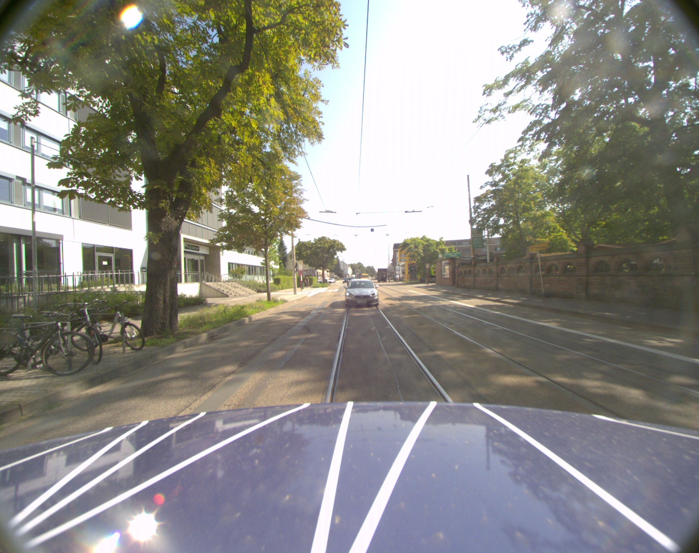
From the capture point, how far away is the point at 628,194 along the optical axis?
39.4 ft

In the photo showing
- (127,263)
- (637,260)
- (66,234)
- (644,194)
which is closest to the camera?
(637,260)

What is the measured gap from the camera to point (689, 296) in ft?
25.5

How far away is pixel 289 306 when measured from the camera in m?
16.0

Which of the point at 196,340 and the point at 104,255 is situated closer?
the point at 196,340

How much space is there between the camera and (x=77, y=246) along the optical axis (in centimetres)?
1539

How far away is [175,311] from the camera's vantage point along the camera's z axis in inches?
270

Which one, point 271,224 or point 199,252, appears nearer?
point 271,224

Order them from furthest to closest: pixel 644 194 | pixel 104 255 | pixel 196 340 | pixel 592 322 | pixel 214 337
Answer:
1. pixel 104 255
2. pixel 644 194
3. pixel 592 322
4. pixel 214 337
5. pixel 196 340

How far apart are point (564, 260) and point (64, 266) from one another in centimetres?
2799

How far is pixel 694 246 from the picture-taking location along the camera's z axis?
774cm

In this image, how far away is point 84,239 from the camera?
15779mm

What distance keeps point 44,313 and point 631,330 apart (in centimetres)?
1852

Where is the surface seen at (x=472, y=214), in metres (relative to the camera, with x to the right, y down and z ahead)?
(11.71, -6.18, 23.65)

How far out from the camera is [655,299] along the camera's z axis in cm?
872

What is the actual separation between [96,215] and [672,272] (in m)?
29.5

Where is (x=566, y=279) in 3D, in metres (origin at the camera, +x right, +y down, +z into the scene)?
(10.82, -0.01, 12.29)

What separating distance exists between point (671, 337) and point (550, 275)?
7.96m

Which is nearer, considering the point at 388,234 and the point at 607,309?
the point at 607,309

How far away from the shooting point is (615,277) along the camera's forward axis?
9.99 meters

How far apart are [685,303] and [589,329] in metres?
3.63

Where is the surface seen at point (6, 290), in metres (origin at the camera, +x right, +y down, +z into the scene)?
(-14.85, 0.49, 10.59)

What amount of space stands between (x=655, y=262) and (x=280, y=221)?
16.2m
